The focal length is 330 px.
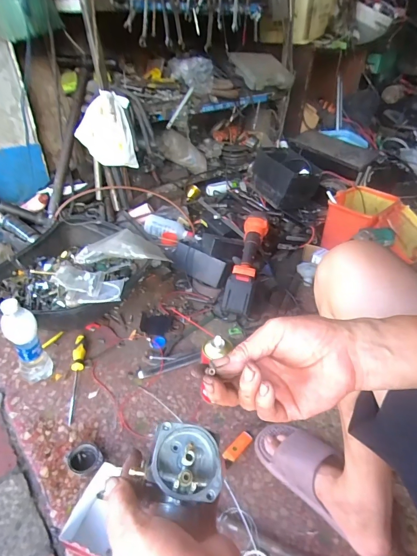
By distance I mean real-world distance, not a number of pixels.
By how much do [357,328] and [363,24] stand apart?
5.530 feet

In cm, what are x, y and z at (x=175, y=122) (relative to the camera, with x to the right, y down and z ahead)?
(-12.0, -57.3, 121.2)

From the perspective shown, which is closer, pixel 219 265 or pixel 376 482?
pixel 376 482

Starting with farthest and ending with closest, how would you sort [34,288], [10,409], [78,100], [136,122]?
[78,100], [136,122], [34,288], [10,409]

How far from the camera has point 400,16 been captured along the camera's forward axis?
143.9 cm

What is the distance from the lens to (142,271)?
924 mm

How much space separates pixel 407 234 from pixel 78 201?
3.684 ft

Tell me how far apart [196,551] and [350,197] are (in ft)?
3.702

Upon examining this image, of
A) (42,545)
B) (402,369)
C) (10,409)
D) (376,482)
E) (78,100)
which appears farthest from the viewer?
(78,100)

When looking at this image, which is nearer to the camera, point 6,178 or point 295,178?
point 295,178

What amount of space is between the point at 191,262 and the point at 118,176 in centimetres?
43.3

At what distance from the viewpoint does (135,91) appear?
122.3 centimetres

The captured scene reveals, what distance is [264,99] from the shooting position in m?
1.444

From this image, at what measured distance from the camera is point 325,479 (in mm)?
551

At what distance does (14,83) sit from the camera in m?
1.176

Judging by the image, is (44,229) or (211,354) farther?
(44,229)

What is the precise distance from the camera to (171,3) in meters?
1.001

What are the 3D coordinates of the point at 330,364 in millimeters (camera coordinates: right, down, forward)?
(99, 71, 269)

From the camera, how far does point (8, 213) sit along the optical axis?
3.766 ft

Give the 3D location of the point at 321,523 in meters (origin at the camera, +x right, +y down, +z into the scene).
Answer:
(0.195, 0.424, 0.570)

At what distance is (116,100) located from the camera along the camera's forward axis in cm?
104.0

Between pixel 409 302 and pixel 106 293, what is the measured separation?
2.115 feet

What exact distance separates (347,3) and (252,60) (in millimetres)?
469
